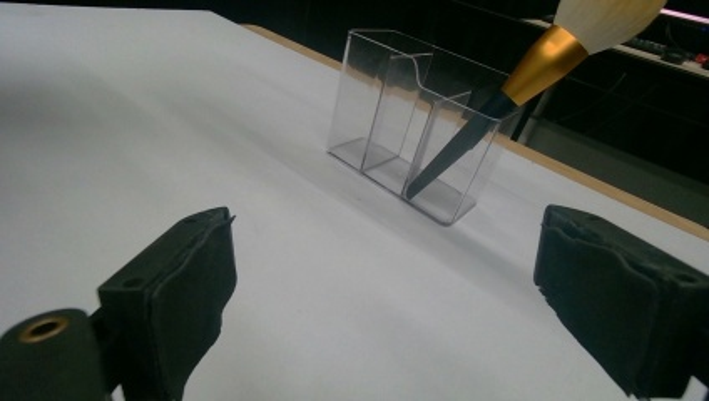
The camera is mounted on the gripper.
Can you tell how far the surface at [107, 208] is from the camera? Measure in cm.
20.8

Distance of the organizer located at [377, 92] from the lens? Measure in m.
0.262

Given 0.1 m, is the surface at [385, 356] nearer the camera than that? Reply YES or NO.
NO

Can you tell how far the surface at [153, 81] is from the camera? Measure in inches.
14.1

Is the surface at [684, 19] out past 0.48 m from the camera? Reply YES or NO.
YES

